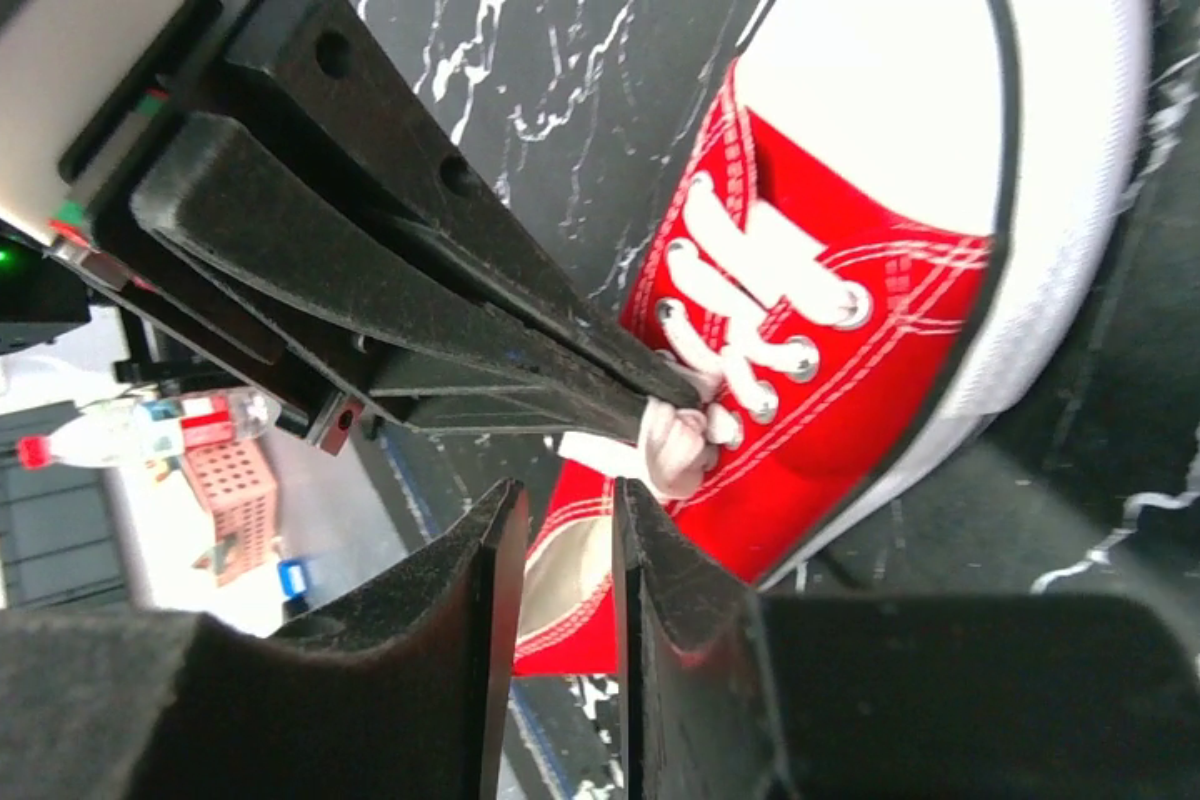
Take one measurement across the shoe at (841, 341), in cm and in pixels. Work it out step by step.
Actual size ≈ 8.7 cm
Edge pixels: (648, 257), (1000, 411)
Size in pixels = √((1000 - 648)² + (411 - 257)²) = 384 px
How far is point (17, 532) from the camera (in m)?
2.26
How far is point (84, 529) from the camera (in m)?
2.32
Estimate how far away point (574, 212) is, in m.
0.28
